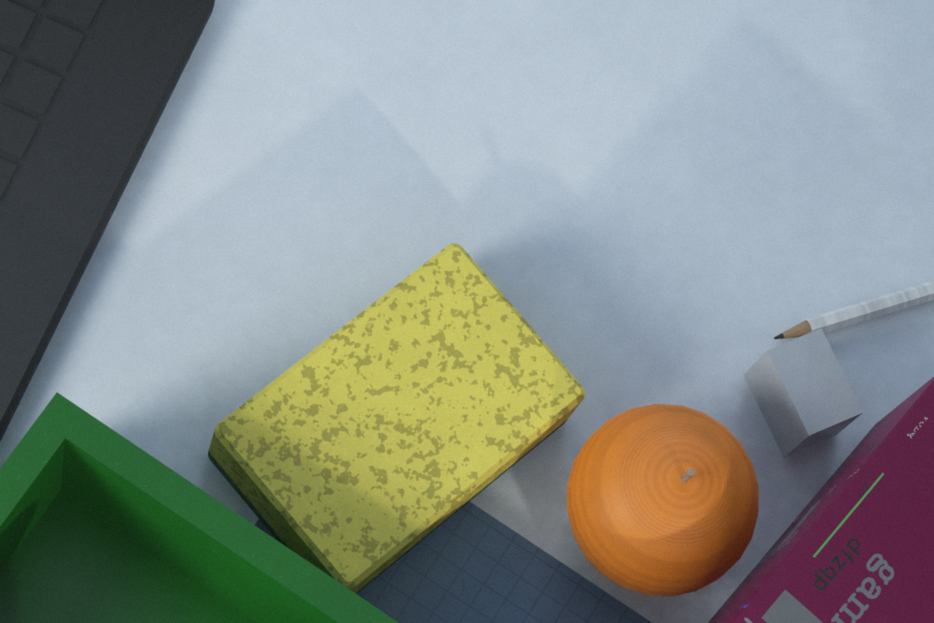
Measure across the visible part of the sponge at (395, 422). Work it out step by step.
Real size ≈ 7.6 cm
Edge pixels: (326, 338), (463, 505)
Size in the image = √((463 − 326)² + (505 − 338)²) = 216 px
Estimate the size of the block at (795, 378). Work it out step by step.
Real size ≈ 4.0 cm
Edge pixels: (779, 345), (825, 439)
Size in the image = √((825 − 779)² + (439 − 345)²) = 105 px
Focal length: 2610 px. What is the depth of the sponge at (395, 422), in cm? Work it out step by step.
Distance from the camera = focal length × real size ÷ size in the image = 2610 × 7.6 ÷ 216 = 91.8 cm
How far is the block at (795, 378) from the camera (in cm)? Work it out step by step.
Distance from the camera = focal length × real size ÷ size in the image = 2610 × 4.0 ÷ 105 = 99.4 cm
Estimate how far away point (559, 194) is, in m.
0.985
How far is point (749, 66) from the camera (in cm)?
101.5
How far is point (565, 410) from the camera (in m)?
0.924
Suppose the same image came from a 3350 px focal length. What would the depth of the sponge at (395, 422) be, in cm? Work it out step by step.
Distance from the camera = focal length × real size ÷ size in the image = 3350 × 7.6 ÷ 216 = 117.9 cm
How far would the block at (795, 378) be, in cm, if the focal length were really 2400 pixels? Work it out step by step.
Distance from the camera = focal length × real size ÷ size in the image = 2400 × 4.0 ÷ 105 = 91.4 cm
